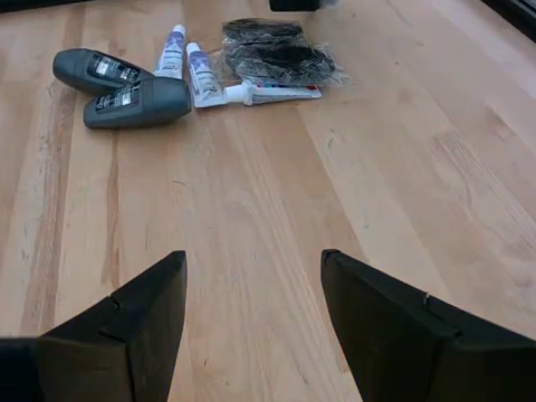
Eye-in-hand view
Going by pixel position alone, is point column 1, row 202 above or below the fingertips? above
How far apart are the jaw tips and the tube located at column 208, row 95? 11.8 inches
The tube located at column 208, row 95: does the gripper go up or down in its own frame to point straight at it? up
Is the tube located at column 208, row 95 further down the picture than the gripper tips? no
